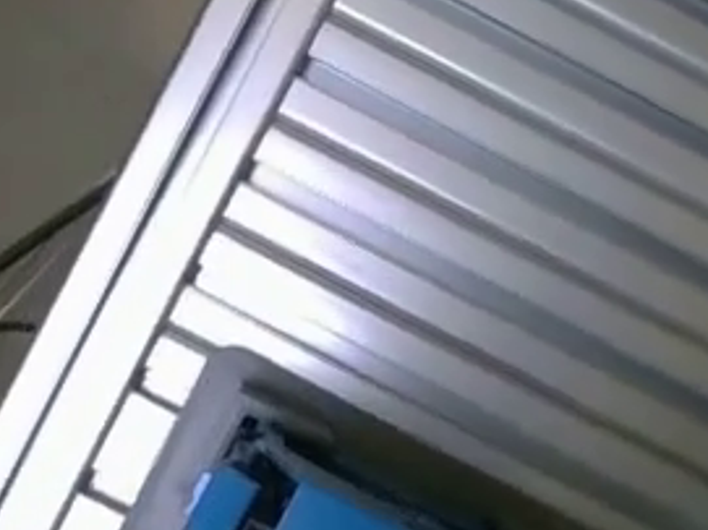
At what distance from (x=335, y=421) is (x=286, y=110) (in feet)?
0.35

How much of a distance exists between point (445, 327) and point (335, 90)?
0.09 metres

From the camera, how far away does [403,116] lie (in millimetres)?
362

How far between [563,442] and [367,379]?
0.07m

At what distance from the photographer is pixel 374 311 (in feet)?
1.16

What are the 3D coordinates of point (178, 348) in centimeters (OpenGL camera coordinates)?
(-6.0, -2.9, -35.0)

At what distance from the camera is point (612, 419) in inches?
14.05

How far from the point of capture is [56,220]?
1127 millimetres

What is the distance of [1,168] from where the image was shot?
1.16 metres

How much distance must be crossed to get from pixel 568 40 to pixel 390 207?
0.08 m

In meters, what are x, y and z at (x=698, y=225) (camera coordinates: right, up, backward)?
(0.116, 0.013, -0.364)

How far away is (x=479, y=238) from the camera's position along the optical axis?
1.178ft

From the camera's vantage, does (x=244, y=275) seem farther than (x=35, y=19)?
No

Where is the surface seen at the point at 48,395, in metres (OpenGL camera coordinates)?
(-0.104, -0.044, -0.343)

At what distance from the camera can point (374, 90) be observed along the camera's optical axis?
362 millimetres

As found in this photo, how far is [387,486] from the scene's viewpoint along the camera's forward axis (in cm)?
34.7

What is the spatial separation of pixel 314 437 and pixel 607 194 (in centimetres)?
12.9

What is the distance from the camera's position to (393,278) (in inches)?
14.03

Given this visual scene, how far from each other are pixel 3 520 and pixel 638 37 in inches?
10.71
